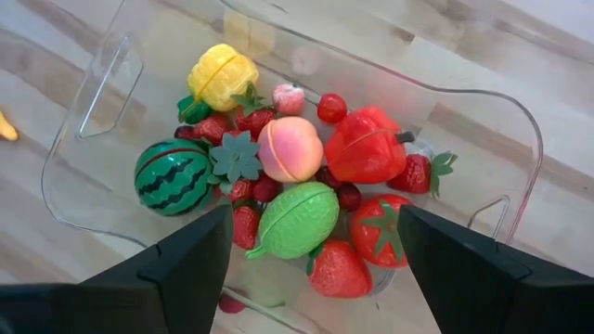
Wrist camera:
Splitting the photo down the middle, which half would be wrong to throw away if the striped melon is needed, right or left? Left.
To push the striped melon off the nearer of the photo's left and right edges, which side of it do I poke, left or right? Right.
